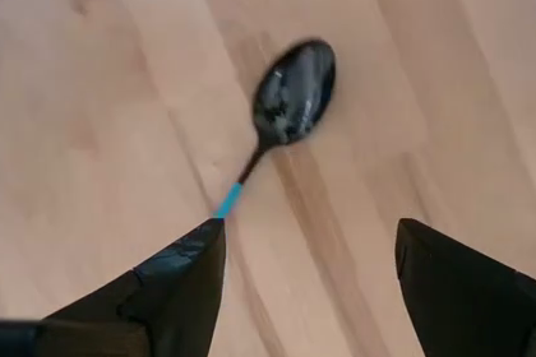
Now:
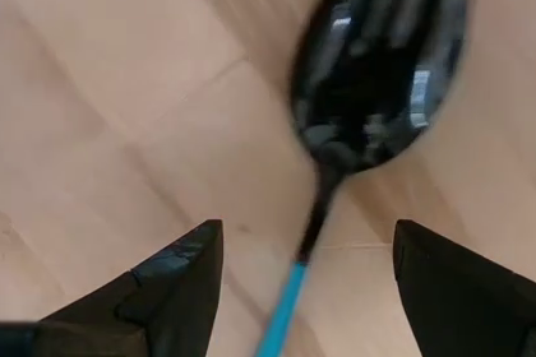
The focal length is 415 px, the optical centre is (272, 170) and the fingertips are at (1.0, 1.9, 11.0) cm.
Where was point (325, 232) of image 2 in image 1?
[255, 172]
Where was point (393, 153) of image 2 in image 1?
[294, 139]
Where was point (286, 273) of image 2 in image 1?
[230, 186]
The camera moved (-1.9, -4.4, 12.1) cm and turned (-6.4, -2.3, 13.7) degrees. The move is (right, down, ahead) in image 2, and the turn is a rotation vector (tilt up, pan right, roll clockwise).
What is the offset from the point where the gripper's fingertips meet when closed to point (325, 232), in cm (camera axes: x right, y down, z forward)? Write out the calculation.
Match in image 1: (255, 172)
Lens distortion: small
With the camera's turn undone = (255, 172) rotated by (6.4, 2.3, -13.7) degrees = (267, 128)
Parallax in y = 128 − 232 = -104 px
Pixels from centre = 128 − 170 = -42 px
Depth = (focal length × move down − pixels from centre × move ahead) / parallax = (415 × (-4.4) − (-42) × 12.1) / (-104) = (-1826 − (-508.2)) / (-104) = -1317.8 / (-104) = 12.7 cm
Right of the camera = (x − centre x) × depth / focal length = (325 − 272) × 12.7 / 415 = 1.6 cm
Down from the camera = (y − centre y) × depth / focal length = (232 − 170) × 12.7 / 415 = 1.9 cm
From the fingertips = (right, down, depth) − fingertips = (1.6, 1.9, 12.7) − (1.0, 1.9, 11.0) = (0.6, 0.0, 1.7) cm
Between the fingers? no
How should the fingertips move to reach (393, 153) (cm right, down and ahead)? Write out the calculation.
Match in image 1: (294, 139)
Lens distortion: small
With the camera's turn undone = (294, 139) rotated by (6.4, 2.3, -13.7) degrees = (297, 86)
Parallax in x = 297 − 393 = -96 px
Pixels from centre = 297 − 272 = 25 px
Depth = (focal length × move right − pixels from centre × move ahead) / parallax = (415 × (-1.9) − 25 × 12.1) / (-96) = (-788.5 − 302.5) / (-96) = -1091 / (-96) = 11.4 cm
Right of the camera = (x − centre x) × depth / focal length = (393 − 272) × 11.4 / 415 = 3.3 cm
Down from the camera = (y − centre y) × depth / focal length = (153 − 170) × 11.4 / 415 = -0.5 cm
From the fingertips = (right, down, depth) − fingertips = (3.3, -0.5, 11.4) − (1.0, 1.9, 11.0) = (2.3, -2.4, 0.4) cm
Between the fingers? no
